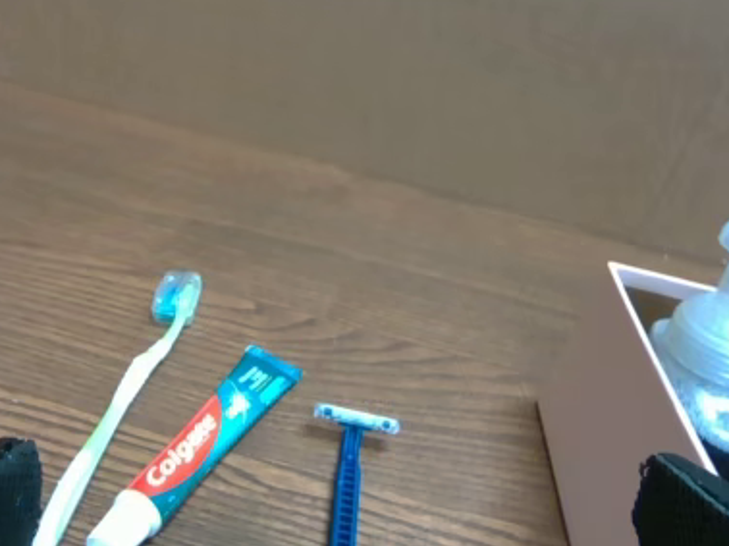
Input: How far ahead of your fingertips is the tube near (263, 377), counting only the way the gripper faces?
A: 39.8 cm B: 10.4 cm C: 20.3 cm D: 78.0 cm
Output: C
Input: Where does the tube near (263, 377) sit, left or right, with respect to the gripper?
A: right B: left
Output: B
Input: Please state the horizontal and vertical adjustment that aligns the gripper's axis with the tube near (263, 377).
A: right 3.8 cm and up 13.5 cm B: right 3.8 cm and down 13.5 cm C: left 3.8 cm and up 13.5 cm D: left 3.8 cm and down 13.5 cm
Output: D
